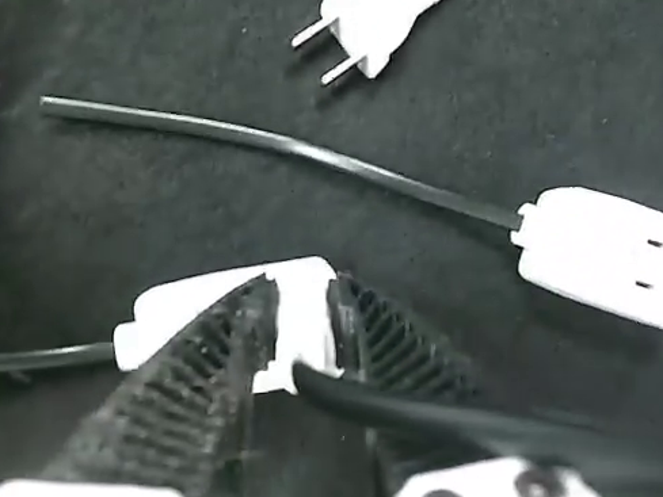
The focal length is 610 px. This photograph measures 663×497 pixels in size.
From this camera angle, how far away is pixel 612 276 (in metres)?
0.161

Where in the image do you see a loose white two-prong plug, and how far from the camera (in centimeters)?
(376, 16), 15.9 centimeters

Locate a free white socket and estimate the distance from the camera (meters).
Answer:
(620, 252), 0.160 meters

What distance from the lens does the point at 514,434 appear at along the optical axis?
84 mm

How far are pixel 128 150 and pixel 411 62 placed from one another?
0.270 ft

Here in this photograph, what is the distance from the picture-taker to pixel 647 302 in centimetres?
16.2

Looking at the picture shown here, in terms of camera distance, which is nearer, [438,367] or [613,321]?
[438,367]

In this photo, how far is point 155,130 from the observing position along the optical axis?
0.165 meters

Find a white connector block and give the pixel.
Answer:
(194, 308)

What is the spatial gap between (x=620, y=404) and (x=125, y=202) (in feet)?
0.514

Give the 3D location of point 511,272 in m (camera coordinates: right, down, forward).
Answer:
(0.053, 0.007, 0.182)

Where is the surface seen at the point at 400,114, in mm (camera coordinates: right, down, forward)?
(20, -39, 174)

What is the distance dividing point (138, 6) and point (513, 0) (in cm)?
10.7

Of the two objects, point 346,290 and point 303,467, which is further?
point 303,467

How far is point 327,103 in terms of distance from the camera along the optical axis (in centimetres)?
17.1

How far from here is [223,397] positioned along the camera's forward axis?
96 millimetres

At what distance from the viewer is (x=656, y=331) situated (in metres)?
0.190

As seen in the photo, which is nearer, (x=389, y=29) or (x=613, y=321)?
(x=389, y=29)

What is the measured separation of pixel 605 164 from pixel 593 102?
19 millimetres

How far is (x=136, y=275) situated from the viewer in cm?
16.7
